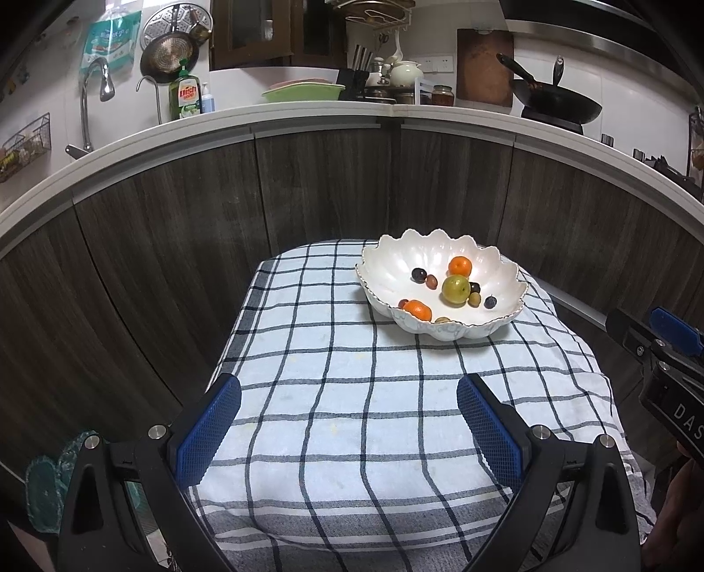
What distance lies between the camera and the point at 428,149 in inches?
25.74

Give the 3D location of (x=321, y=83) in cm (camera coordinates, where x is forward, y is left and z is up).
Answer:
(71.8, 9.5, 75.3)

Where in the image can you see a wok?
(555,104)

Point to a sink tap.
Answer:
(107,87)

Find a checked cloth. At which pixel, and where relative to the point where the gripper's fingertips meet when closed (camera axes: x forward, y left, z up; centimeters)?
[352,396], offset (17.7, -0.5, -8.0)

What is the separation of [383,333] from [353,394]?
0.376 ft

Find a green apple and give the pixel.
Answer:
(456,288)

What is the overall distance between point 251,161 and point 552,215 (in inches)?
27.25

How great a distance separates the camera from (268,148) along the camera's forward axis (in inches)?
19.90

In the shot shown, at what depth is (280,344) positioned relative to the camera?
376mm

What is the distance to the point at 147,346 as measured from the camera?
489 mm

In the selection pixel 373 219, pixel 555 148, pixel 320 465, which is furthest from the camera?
pixel 373 219

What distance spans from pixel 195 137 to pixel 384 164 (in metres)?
0.57

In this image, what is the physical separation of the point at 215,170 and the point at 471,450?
2.030 feet

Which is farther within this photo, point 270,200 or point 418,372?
point 270,200

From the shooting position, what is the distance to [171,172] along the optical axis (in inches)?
15.28

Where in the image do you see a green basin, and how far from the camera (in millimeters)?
(304, 93), 733 millimeters

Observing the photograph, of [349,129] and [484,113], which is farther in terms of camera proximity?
[349,129]

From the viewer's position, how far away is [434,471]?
22.3cm

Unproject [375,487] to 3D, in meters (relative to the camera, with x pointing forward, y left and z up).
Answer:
(0.216, -0.026, -0.182)

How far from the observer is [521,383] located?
0.978ft

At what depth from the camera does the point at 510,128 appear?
0.44m

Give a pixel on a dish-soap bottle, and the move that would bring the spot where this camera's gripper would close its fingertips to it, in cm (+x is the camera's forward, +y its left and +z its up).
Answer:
(187,95), offset (45.3, 53.5, 71.4)
